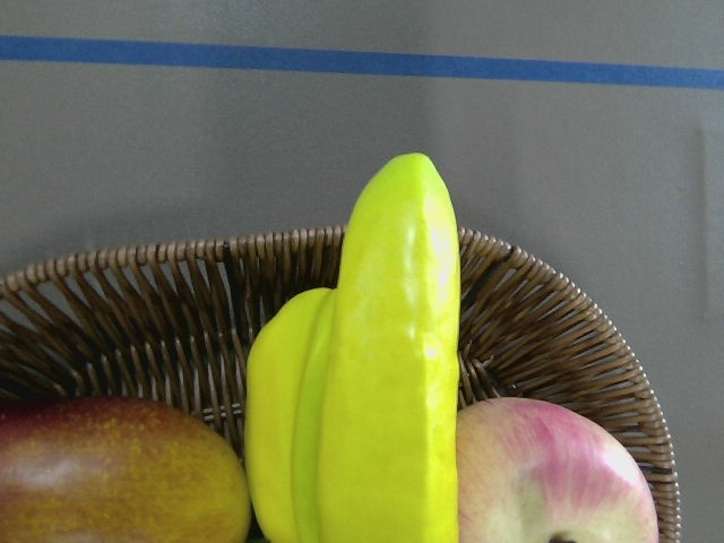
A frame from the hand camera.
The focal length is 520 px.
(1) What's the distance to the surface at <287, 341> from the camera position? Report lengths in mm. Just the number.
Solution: 179
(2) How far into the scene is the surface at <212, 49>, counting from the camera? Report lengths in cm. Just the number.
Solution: 23
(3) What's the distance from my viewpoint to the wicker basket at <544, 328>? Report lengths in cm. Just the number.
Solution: 22
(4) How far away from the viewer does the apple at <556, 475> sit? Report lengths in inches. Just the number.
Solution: 6
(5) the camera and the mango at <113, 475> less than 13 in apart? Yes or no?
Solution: yes
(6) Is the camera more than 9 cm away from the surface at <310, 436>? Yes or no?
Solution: yes
